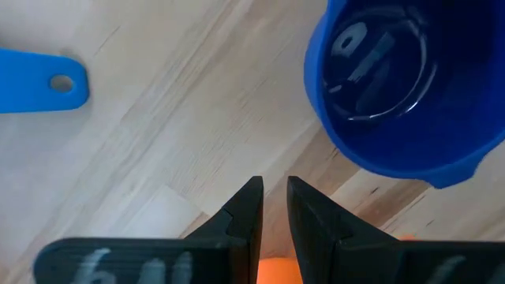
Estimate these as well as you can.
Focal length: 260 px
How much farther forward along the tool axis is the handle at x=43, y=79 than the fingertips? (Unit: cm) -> 4.2 cm.
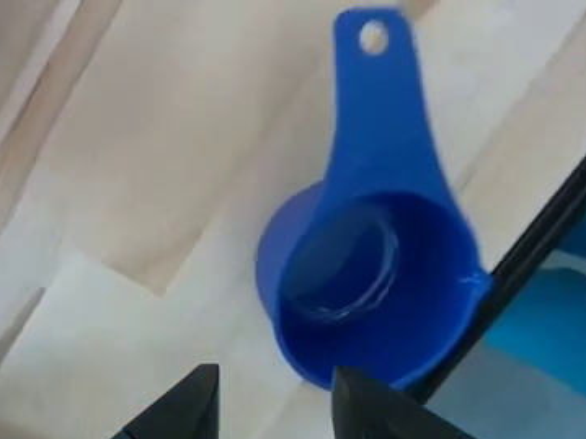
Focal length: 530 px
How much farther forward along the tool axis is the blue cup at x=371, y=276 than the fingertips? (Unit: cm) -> 14.5 cm.
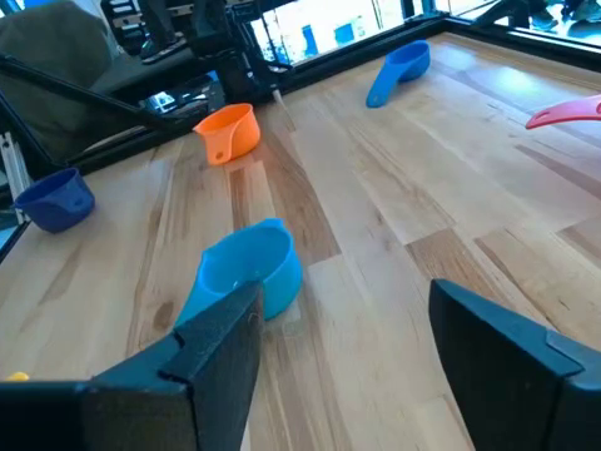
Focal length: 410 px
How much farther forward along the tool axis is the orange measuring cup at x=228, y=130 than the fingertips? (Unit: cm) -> 41.0 cm.
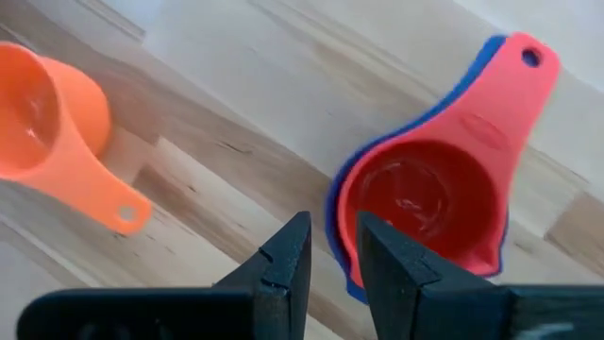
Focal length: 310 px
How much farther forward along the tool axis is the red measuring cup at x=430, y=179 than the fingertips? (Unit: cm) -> 7.2 cm.
